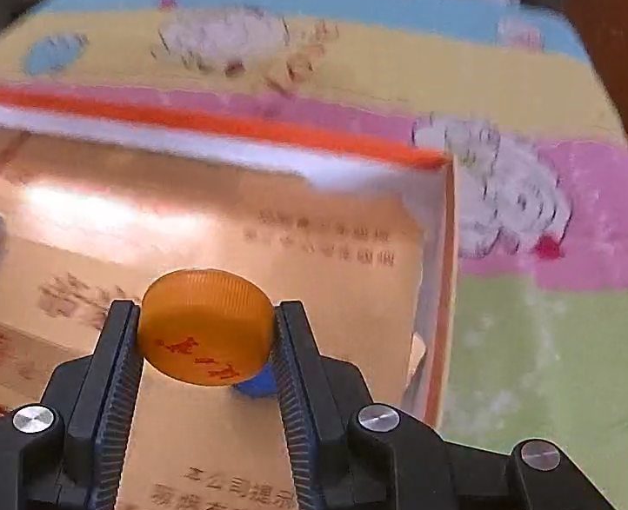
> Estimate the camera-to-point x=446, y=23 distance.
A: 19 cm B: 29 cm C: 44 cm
C
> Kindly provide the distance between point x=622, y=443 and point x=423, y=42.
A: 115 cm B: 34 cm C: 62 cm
B
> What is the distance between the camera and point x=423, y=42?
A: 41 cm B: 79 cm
A
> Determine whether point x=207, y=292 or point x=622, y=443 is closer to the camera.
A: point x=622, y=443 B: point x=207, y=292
B
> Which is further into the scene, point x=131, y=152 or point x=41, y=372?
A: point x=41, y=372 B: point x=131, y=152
B
